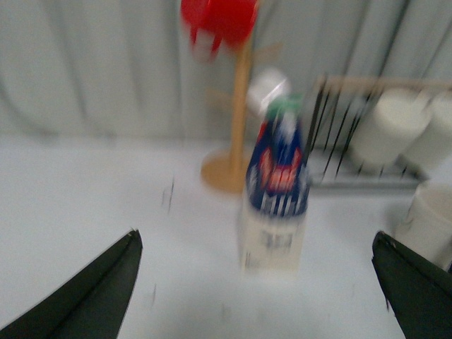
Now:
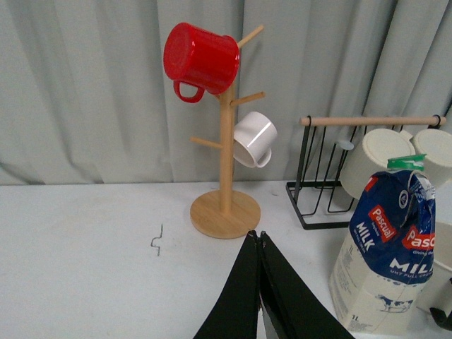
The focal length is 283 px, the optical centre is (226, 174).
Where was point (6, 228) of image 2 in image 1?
[25, 173]
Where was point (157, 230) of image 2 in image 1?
[168, 183]
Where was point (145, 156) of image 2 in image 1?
[159, 111]
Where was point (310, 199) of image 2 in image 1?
[320, 161]
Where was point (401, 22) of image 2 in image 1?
out of view
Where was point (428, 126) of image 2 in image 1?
[447, 91]
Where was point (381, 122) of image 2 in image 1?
[399, 84]
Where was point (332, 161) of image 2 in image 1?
[344, 125]
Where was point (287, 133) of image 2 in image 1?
[301, 93]
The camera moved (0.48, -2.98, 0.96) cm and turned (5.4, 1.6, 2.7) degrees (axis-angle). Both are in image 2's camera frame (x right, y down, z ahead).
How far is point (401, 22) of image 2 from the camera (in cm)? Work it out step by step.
Match in image 1: out of view, so can't triangulate
Depth by eye ≈ 42.9 cm
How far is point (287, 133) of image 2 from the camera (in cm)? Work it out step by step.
Match in image 1: (301, 93)
Lens distortion: small
Corrected for the turn = (301, 93) rotated by (-5.4, -1.6, -2.7) degrees = (288, 118)
Parallax in y = 118 - 133 = -15 px
Pixels from centre = 118 - 174 = -56 px
Depth = (focal length * move down - pixels from centre * move ahead) / parallax = (283 * (-2.98) - (-56) * 0.96) / (-15) = (-843.34 - (-53.76)) / (-15) = -789.58 / (-15) = 52.6 cm
